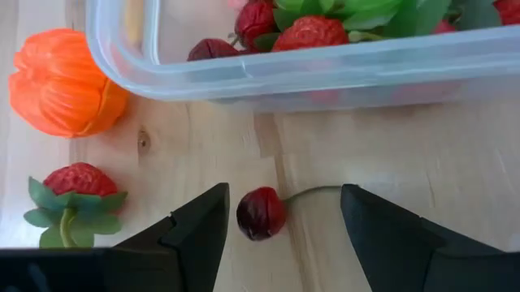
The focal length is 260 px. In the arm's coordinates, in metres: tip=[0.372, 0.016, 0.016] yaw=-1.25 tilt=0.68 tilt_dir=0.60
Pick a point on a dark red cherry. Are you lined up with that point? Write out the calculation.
Dark red cherry: at (261, 213)
Where the gripper would land if lowered straight down: (289, 197)
Error right in the picture ≈ -0.010 m
Error up in the picture ≈ -0.008 m
Picture right, in the arm's axes = (cos(yaw), sin(yaw)) = (cos(-1.25), sin(-1.25)) = (0.315, -0.949)
Picture up, in the arm's axes = (-sin(yaw), cos(yaw)) = (0.949, 0.315)
Move = error right · picture right + error up · picture up = -0.010 · (0.315, -0.949) + (-0.008) · (0.949, 0.315) = (-0.011, 0.007) m
Goal = tip + move = (0.372, 0.016) + (-0.011, 0.007) = (0.361, 0.023) m
Distance to move = √((-0.011)² + 0.007²) = 0.013 m
Lined up (within 0.02 m)? 0.013 < 0.02, so yes
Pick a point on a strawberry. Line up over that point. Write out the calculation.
Strawberry: at (73, 182)
Where the gripper would land if lowered straight down: (289, 197)
Error right in the picture ≈ -0.090 m
Error up in the picture ≈ 0.005 m
Picture right, in the arm's axes = (cos(yaw), sin(yaw)) = (cos(-1.25), sin(-1.25)) = (0.315, -0.949)
Picture up, in the arm's axes = (-sin(yaw), cos(yaw)) = (0.949, 0.315)
Move = error right · picture right + error up · picture up = -0.090 · (0.315, -0.949) + 0.005 · (0.949, 0.315) = (-0.024, 0.087) m
Goal = tip + move = (0.372, 0.016) + (-0.024, 0.087) = (0.348, 0.103) m
Distance to move = √((-0.024)² + 0.087²) = 0.090 m
Lined up before moving (within 0.02 m)? 0.090 ≥ 0.02, so no
